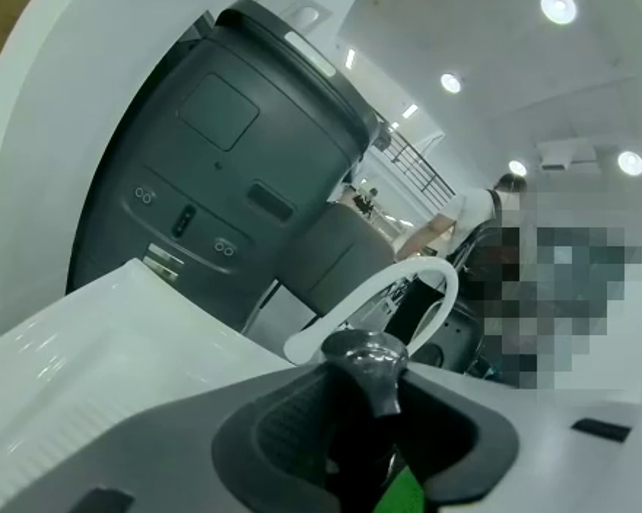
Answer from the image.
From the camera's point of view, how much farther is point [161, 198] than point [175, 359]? 18.2 centimetres.
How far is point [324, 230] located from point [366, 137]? 35.5 centimetres.
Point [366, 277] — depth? 80.0 centimetres.
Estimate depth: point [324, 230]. 77.6 centimetres.
